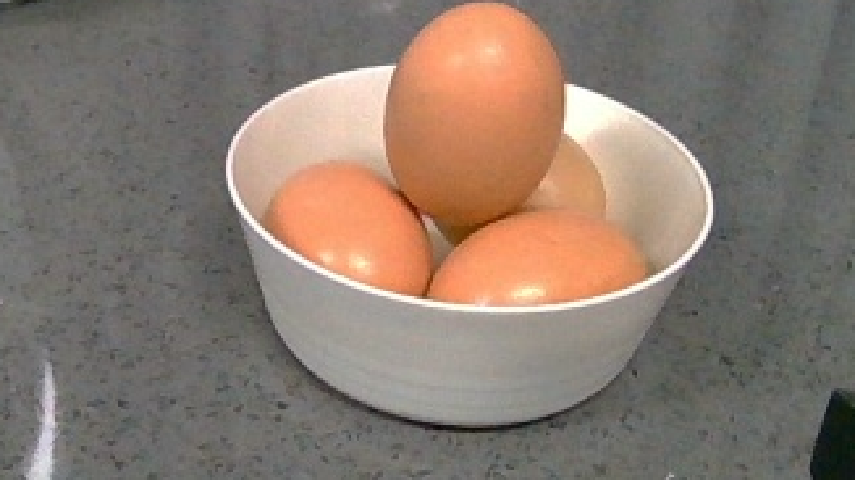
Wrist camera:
**For grasp planning: is the width of the topmost egg less than 3 cm?**
no

**Assuming the white bowl at column 423, row 360 stays put, should the topmost egg be carried down or up in the picture to reach it?**
down

